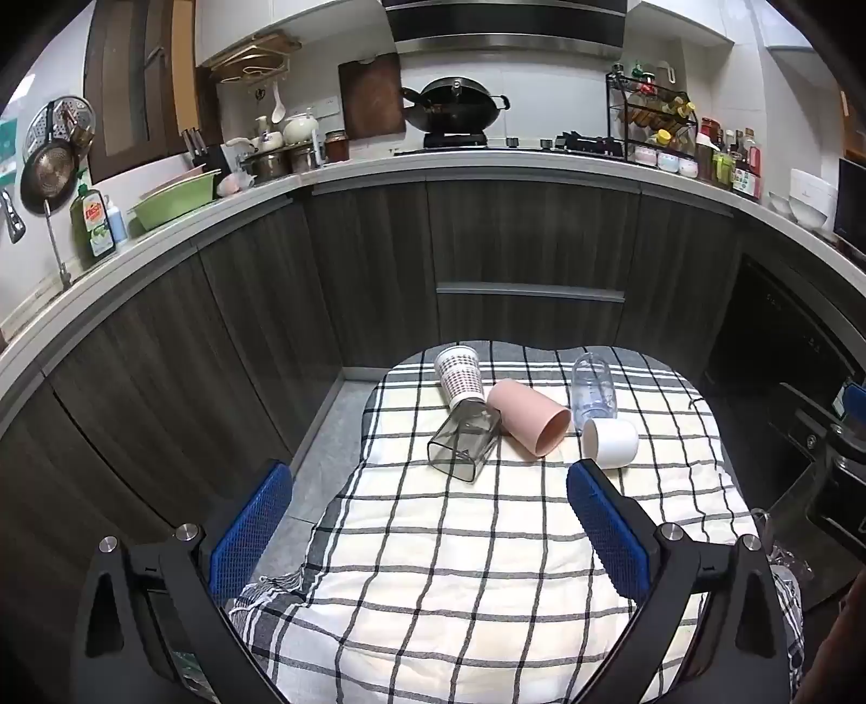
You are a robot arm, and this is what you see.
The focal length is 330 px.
Query: Camera's view: is leftward or rightward the way to push the patterned paper cup at pixel (x=460, y=372) so it ends up touching the white cup at pixel (x=612, y=442)?
Result: Rightward.
Query: Which wording, closer to or farther from, turns 'the wok is ___ the lens than the patterned paper cup at pixel (x=460, y=372)' into an incorrect statement?
Result: Closer to.
Query: Advising a photographer using on-camera flash on two matching objects: which risks being underexposed, the wok or the white cup at pixel (x=612, y=442)?
Result: The wok.
Query: If this photo were printed on clear film and viewed from the back, would the wok be on the left or right of the white cup at pixel (x=612, y=442)?
Result: Right.
Query: Which side of the photo, top or bottom, should a crop start from so that the wok disappears before the patterned paper cup at pixel (x=460, y=372)?
Result: Top.
